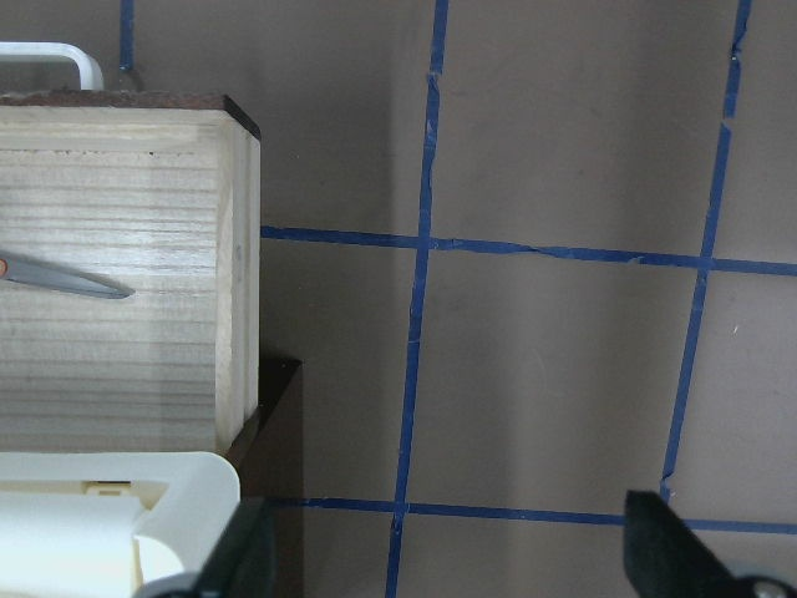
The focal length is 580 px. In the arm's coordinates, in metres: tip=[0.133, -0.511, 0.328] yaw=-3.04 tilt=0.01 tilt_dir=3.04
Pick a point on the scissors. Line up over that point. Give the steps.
Scissors: at (20, 270)
Going straight down, the gripper lands at: (411, 322)
Offset right in the picture ≈ -0.247 m
Offset up in the picture ≈ 0.057 m
Picture right, in the arm's axes = (cos(yaw), sin(yaw)) = (cos(-3.04), sin(-3.04)) = (-0.995, -0.101)
Picture up, in the arm's axes = (-sin(yaw), cos(yaw)) = (0.101, -0.995)
Move = offset right × picture right + offset up × picture up = -0.247 × (-0.995, -0.101) + 0.057 × (0.101, -0.995) = (0.252, -0.032) m
Goal = tip + move = (0.133, -0.511) + (0.252, -0.032) = (0.385, -0.543) m
Length of the move = √(0.252² + (-0.032)²) = 0.254 m
Lined up before moving (within 0.02 m)? 0.254 ≥ 0.02, so no
